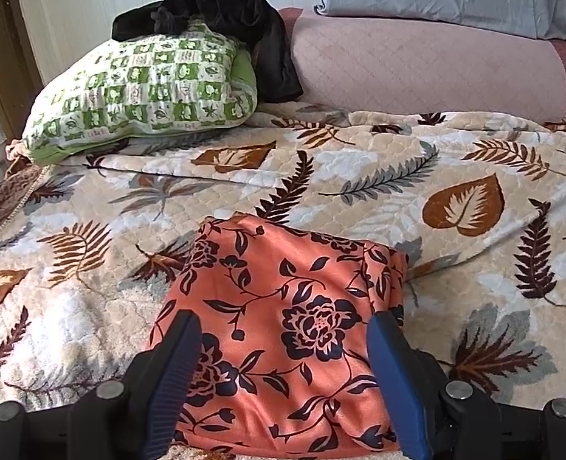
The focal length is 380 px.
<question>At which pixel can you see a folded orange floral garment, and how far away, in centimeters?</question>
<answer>x=286, y=336, 32.9 cm</answer>
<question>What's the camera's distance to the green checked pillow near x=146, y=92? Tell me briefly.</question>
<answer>The depth is 64.4 cm.</answer>
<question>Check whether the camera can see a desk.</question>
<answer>No</answer>
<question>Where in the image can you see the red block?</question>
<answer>The camera can't see the red block from here.</answer>
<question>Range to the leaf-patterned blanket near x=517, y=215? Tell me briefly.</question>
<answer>Around 49.7 cm.</answer>
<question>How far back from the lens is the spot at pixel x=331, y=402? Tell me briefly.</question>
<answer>Somewhere near 26.0 cm.</answer>
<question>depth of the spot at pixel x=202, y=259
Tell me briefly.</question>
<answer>39.7 cm.</answer>
